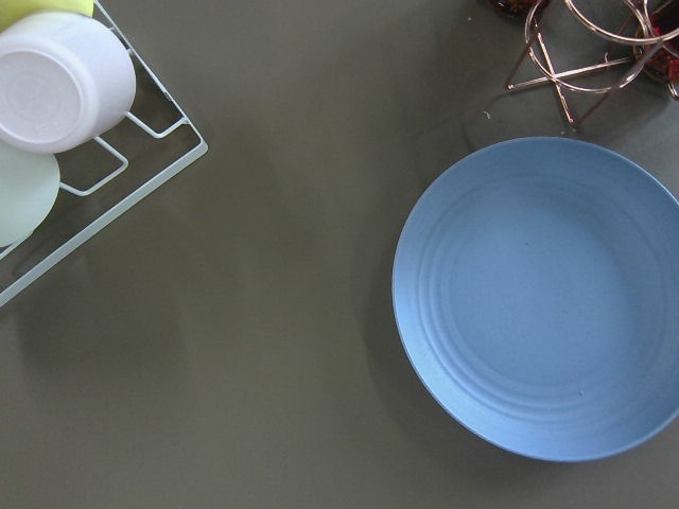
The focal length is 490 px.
range to pixel x=159, y=325 ... 37.6cm
pixel x=74, y=211 z distance from camera ... 39.0cm
depth to pixel x=219, y=439 ... 36.0cm
depth to pixel x=61, y=246 ... 37.8cm
lens-to-pixel x=576, y=398 distance ... 35.5cm
